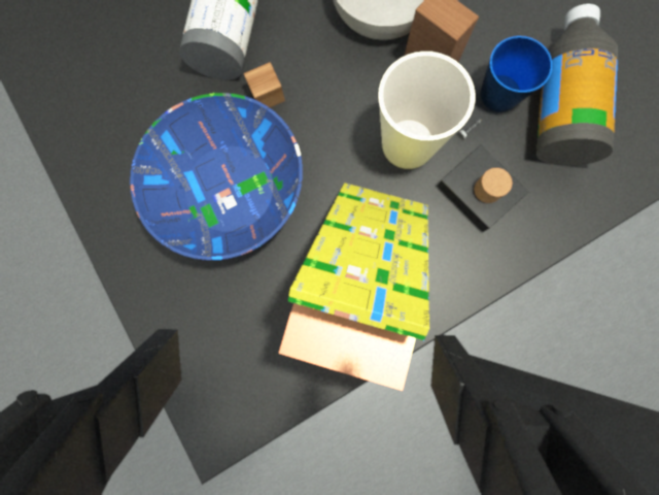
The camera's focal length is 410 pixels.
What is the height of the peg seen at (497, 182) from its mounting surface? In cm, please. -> 2
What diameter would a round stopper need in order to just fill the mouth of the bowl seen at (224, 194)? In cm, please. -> 16
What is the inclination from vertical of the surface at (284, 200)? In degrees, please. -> 37
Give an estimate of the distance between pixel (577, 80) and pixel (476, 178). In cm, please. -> 12
